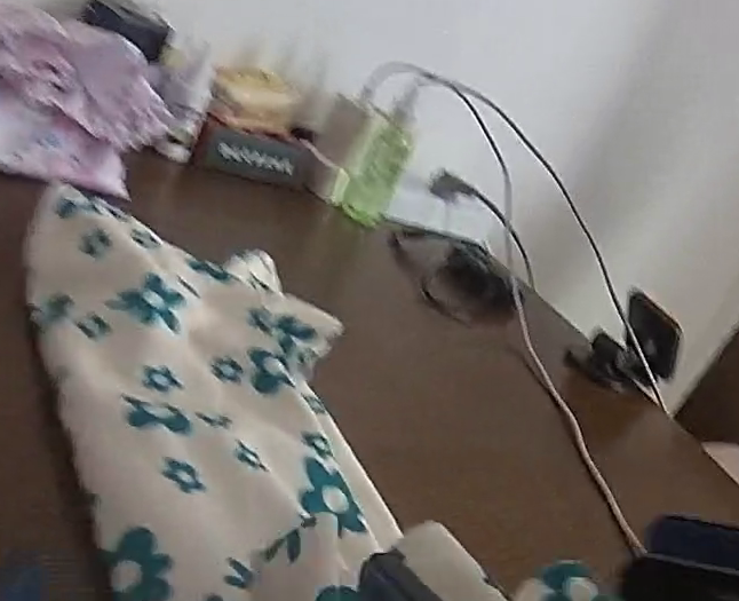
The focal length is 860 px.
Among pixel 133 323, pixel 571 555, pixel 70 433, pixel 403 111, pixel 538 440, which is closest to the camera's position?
pixel 70 433

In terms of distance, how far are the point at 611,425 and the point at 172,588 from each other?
17.05 inches

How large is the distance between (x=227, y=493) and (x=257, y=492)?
1.0 cm

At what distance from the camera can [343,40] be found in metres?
0.808

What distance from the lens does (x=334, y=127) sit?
0.768 meters

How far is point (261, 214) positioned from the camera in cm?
63.5

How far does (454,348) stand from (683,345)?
95.7cm

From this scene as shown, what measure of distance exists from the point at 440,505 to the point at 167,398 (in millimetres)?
147

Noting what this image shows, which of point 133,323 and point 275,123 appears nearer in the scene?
point 133,323

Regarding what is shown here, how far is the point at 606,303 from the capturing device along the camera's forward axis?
47.97 inches

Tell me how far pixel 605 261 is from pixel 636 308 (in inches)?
19.11

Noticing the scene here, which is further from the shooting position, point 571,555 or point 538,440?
point 538,440

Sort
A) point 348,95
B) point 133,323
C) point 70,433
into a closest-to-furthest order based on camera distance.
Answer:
point 70,433 < point 133,323 < point 348,95

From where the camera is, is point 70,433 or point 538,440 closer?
point 70,433

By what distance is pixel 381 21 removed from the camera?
81.7cm

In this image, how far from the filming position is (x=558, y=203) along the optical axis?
1072mm

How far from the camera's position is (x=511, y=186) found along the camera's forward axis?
3.327ft

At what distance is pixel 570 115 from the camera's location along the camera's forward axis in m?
1.007

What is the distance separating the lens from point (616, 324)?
1254 mm

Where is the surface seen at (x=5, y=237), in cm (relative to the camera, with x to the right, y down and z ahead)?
(-18.9, -3.5, 41.6)

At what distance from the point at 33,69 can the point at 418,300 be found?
12.28 inches

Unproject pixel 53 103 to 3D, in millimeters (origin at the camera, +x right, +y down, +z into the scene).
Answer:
(-191, -125, 491)

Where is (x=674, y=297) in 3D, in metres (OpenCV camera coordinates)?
(0.495, -0.012, 1.315)
